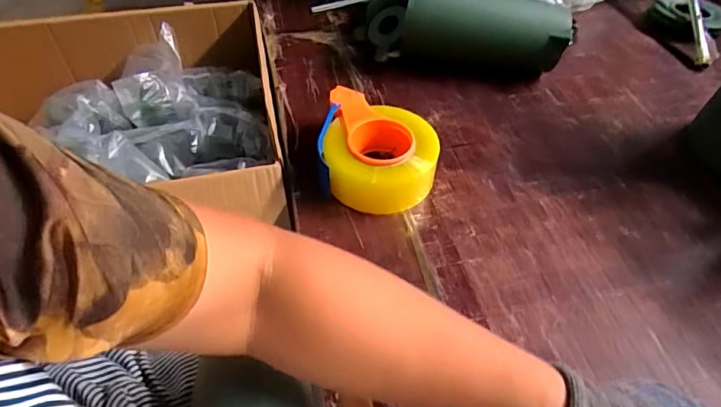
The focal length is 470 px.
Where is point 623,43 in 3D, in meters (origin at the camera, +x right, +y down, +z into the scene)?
(0.455, -0.277, 0.815)

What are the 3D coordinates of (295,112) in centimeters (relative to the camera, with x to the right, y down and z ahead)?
(-9.5, -13.1, 68.5)

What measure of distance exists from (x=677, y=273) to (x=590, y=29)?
1.745 feet

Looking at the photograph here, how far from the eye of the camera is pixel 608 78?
0.750 metres

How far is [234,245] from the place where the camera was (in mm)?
281

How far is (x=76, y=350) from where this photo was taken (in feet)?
0.691

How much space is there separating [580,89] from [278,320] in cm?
64.0

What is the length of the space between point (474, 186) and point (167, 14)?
0.650m

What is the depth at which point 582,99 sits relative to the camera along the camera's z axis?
0.711 meters

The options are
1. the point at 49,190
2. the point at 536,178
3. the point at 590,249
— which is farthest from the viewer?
the point at 536,178

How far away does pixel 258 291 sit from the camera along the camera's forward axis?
0.917 ft

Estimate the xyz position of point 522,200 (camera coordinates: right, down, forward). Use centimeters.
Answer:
(19.6, -0.4, 57.2)

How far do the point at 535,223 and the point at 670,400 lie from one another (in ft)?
0.954

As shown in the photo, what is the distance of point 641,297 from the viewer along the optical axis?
483mm

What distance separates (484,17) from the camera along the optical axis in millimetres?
687

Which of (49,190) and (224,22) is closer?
(49,190)

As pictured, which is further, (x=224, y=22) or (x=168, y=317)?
(x=224, y=22)

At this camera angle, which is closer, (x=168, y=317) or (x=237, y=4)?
(x=168, y=317)

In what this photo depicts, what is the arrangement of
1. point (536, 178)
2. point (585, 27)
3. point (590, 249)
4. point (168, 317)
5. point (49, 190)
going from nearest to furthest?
point (49, 190) → point (168, 317) → point (590, 249) → point (536, 178) → point (585, 27)

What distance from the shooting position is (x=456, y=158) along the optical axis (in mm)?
626

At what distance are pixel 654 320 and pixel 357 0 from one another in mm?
659

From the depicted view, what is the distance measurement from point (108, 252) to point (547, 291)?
41.7 cm

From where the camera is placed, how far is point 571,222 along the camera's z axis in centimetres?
55.3
